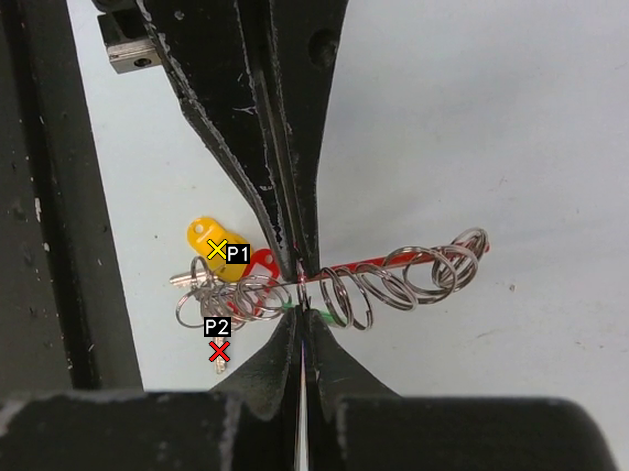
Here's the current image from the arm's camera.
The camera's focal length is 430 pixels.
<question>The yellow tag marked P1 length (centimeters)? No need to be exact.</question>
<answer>5 cm</answer>
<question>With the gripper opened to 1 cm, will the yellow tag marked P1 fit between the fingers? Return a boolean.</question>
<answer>False</answer>
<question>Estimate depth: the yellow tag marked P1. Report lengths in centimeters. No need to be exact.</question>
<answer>27 cm</answer>
